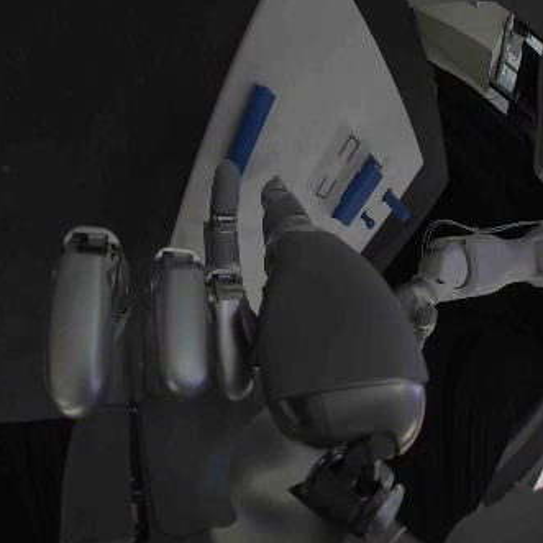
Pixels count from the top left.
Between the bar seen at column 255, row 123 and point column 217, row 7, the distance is 5.6 centimetres.
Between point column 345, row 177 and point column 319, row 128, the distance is 7.5 centimetres.
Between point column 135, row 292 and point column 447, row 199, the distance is 141.4 centimetres.
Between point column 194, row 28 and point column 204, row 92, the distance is 3.0 centimetres.
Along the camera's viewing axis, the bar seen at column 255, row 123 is 11.4 centimetres out.
